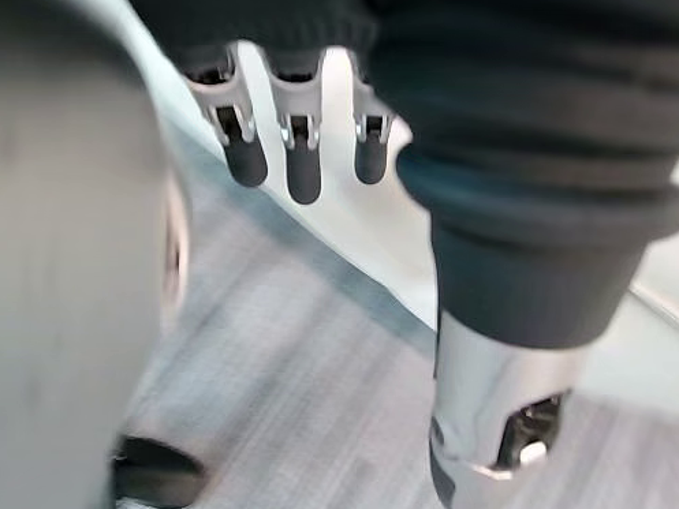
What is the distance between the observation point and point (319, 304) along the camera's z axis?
617 mm

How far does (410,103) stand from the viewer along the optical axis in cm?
5.8

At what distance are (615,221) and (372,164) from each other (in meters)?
0.13

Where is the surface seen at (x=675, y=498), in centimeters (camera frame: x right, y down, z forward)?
(68.3, 49.7, 77.3)

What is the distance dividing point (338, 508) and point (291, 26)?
0.65 metres

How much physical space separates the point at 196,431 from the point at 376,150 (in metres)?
0.51

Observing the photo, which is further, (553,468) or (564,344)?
(553,468)

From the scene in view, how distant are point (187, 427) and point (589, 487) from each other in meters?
0.70

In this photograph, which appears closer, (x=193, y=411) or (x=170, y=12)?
(x=170, y=12)

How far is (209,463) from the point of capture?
21.65 inches

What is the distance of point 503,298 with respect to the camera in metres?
0.06

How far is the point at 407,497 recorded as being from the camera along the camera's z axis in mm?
603

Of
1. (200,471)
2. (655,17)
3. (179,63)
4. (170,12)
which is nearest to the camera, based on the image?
(655,17)

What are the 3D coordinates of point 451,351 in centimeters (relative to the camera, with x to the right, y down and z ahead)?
(2.0, 1.7, 7.1)

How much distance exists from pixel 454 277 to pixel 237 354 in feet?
1.81

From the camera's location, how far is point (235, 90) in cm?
13.3

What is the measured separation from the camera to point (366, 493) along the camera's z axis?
588mm

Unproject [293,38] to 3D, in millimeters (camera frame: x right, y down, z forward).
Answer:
(-7, -34, 68)

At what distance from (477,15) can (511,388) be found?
0.174 ft

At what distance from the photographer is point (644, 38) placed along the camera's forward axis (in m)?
0.04

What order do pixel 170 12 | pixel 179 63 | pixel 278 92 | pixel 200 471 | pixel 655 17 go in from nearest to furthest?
1. pixel 655 17
2. pixel 170 12
3. pixel 179 63
4. pixel 278 92
5. pixel 200 471

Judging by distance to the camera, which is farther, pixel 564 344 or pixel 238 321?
pixel 238 321

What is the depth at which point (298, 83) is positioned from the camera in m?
0.14
